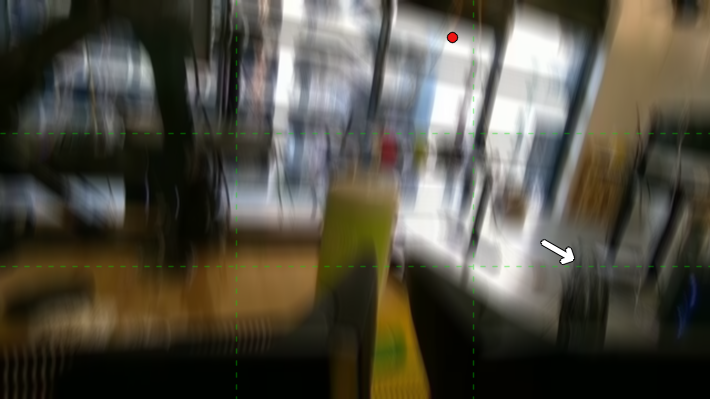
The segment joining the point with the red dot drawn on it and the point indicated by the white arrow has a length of 8.7 feet.
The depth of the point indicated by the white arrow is 11.8 feet.
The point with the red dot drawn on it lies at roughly 12.8 feet from the camera.
